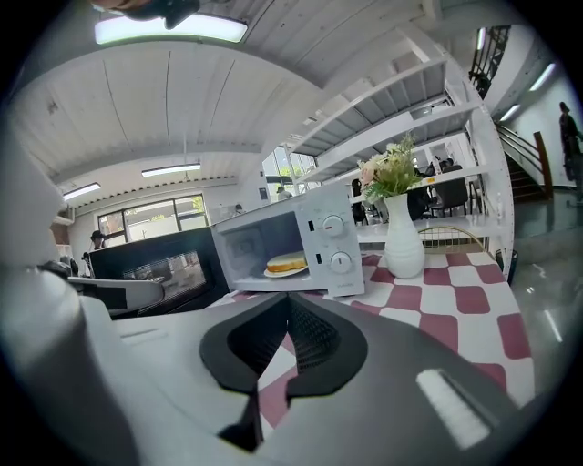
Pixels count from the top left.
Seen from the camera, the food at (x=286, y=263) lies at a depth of 37.9cm.
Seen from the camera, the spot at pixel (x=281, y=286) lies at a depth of 36.2cm.
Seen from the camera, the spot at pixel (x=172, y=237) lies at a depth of 31.4cm.
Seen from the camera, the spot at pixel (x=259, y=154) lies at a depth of 312.9cm.
